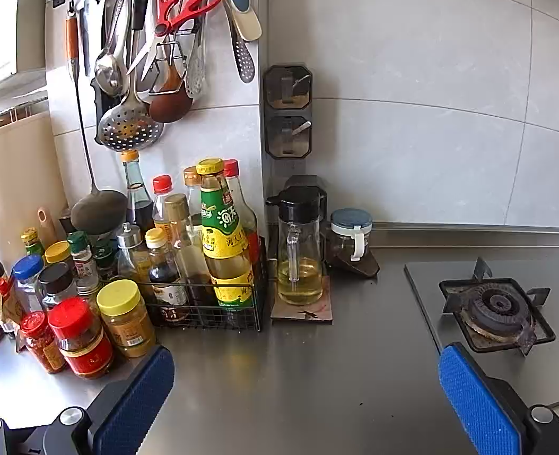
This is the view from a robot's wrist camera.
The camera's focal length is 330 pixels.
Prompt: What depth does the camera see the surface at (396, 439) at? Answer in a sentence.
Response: The z-distance from the camera to the surface at (396, 439) is 0.318 m.

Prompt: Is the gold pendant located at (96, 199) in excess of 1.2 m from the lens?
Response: There isn't a gold pendant in this view.

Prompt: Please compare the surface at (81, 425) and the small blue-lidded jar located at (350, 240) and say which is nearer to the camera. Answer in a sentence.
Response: When the surface at (81, 425) and the small blue-lidded jar located at (350, 240) are compared by distance to the camera, the closer is the surface at (81, 425).

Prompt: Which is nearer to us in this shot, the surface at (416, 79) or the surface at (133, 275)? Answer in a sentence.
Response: In the depth comparison of the surface at (416, 79) and the surface at (133, 275), the closer one is the surface at (133, 275).

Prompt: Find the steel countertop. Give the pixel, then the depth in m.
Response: (297, 391), 0.401 m

